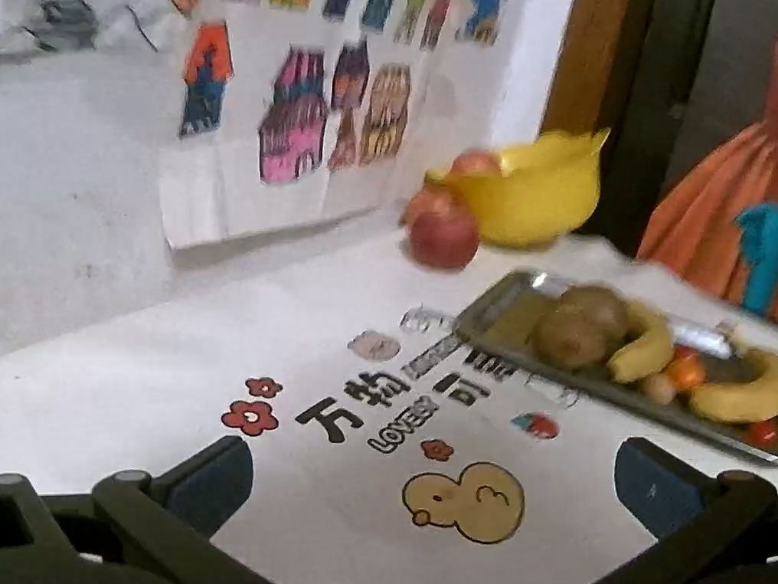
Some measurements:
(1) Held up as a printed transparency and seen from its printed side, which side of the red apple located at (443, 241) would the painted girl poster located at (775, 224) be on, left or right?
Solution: right
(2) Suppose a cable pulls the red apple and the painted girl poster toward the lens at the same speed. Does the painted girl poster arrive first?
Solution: no
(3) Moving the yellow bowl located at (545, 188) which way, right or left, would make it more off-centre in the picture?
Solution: right
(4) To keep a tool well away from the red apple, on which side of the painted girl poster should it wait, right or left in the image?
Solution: right
